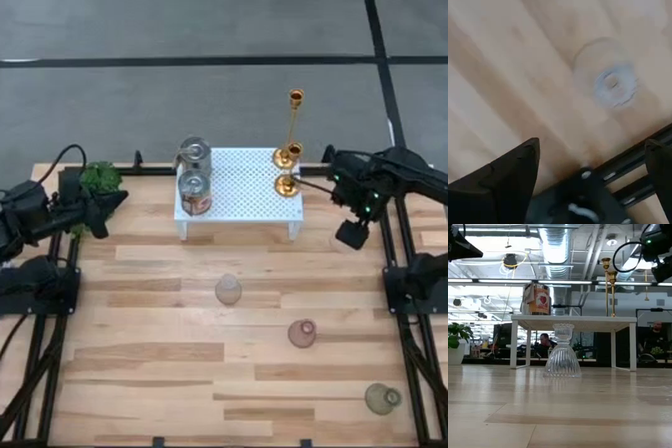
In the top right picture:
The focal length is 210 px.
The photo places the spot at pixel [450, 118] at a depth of 26.9 cm.
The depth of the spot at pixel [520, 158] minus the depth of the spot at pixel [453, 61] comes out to -16.5 cm.
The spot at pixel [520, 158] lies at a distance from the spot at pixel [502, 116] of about 19.2 cm.
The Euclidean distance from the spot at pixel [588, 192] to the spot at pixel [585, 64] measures 16.5 cm.
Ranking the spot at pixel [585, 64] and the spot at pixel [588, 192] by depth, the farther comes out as the spot at pixel [588, 192].
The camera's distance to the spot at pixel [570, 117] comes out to 25.8 cm.
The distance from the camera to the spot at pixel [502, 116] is 26.3 cm.
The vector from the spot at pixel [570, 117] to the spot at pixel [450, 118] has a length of 15.1 cm.
